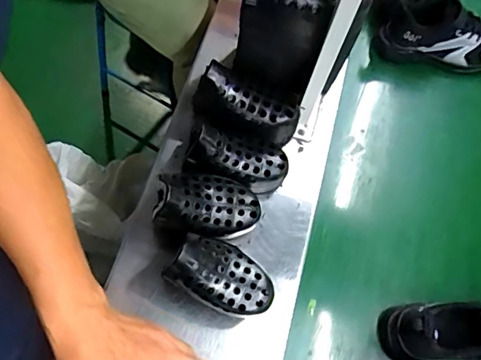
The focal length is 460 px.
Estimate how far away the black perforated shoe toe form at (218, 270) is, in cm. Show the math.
Opposite edges: (178, 248), (269, 307)
True size ~ 12.2 cm
Size in pixels = sqrt((269 - 178)**2 + (307 - 248)**2) = 108 px
Distance = focal length * true size / size in pixels = 460 * 12.2 / 108 = 52.0 cm
